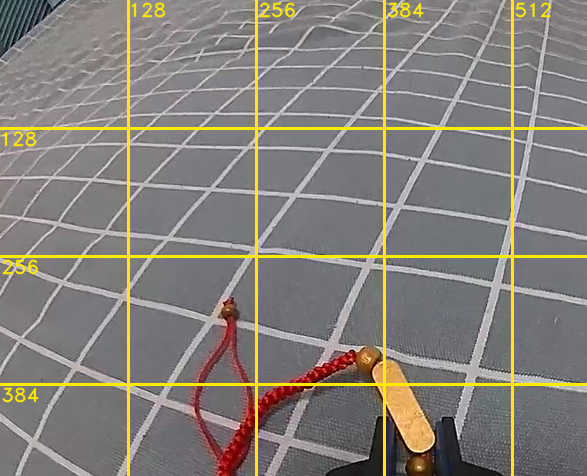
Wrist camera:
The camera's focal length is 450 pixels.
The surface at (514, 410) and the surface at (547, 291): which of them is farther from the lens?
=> the surface at (547, 291)
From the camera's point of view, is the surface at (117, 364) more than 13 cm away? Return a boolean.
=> true
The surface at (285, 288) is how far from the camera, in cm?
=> 17.5 cm
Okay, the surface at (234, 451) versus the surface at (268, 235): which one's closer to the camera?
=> the surface at (234, 451)
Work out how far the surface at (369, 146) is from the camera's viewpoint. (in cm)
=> 23.5 cm
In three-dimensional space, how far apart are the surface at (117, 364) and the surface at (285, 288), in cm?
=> 7.5 cm
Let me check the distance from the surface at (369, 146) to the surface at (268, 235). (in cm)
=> 7.7 cm
